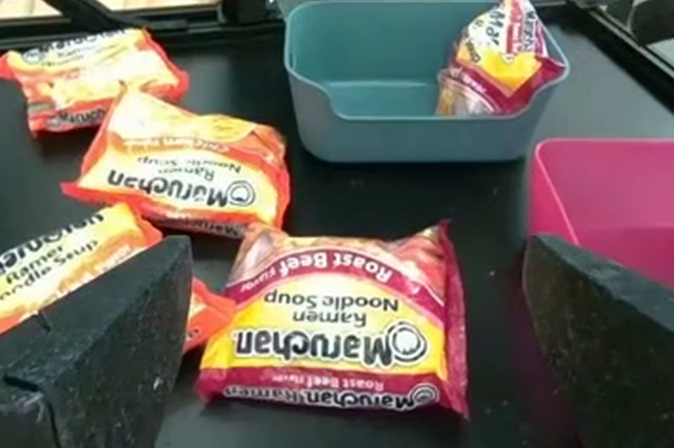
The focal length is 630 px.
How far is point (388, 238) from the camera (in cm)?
40.9
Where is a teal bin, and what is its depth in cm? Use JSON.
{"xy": [367, 46], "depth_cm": 53.8}
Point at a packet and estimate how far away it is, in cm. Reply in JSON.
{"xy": [342, 338], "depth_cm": 30.6}
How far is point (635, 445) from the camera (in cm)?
7.9
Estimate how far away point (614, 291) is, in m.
0.084
